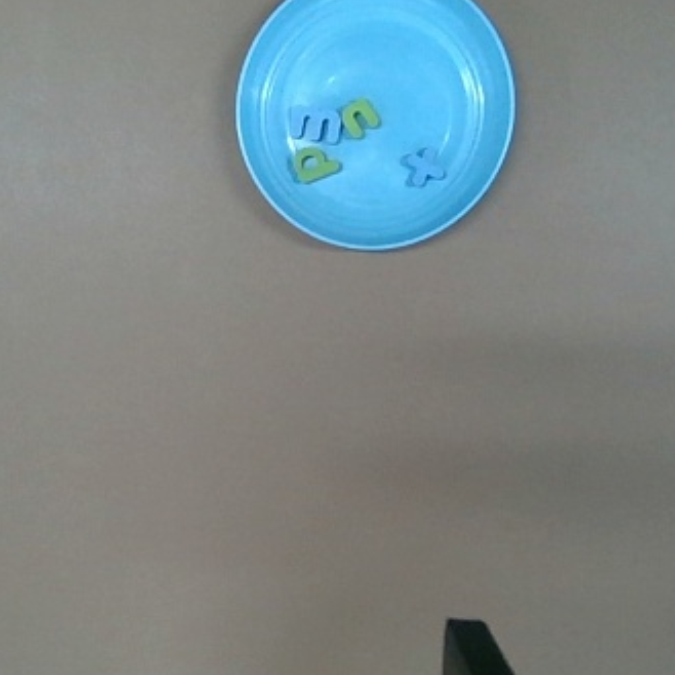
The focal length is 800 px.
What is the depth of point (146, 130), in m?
0.61
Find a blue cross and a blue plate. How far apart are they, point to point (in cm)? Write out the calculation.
Blue cross: at (423, 161), depth ~ 59.3 cm
Blue plate: at (378, 97), depth ~ 58.9 cm
Offset in the image plane ~ 5.8 cm
Depth offset = 59.3 - 58.9 = 0.4 cm
Straight-line distance = sqrt(offset in the image plane**2 + depth offset**2) = sqrt(5.8**2 + 0.4**2) = 5.8 cm
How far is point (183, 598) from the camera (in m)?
0.67
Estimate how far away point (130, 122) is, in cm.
60.6
